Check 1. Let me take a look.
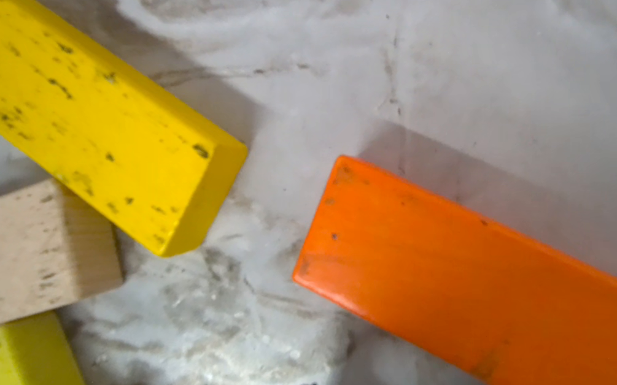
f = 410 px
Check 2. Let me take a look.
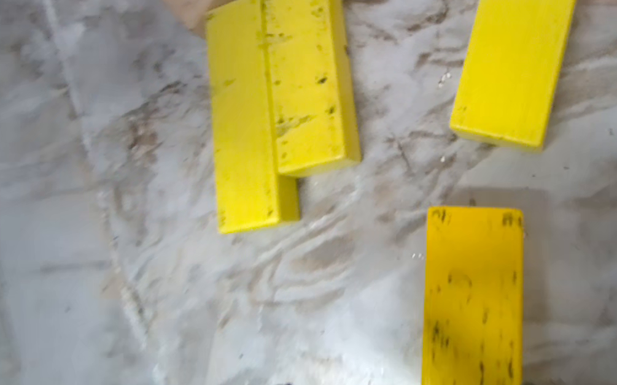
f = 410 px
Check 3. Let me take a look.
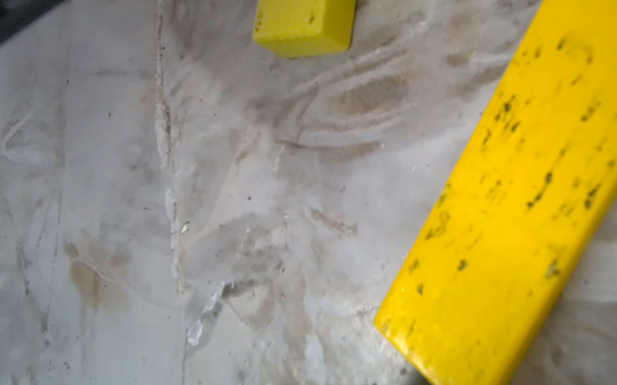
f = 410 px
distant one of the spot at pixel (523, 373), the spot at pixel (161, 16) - The spot at pixel (161, 16).
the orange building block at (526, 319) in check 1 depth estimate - 8 cm.
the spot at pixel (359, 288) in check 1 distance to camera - 9 cm.
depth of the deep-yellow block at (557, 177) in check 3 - 7 cm.
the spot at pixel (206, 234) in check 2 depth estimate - 20 cm.
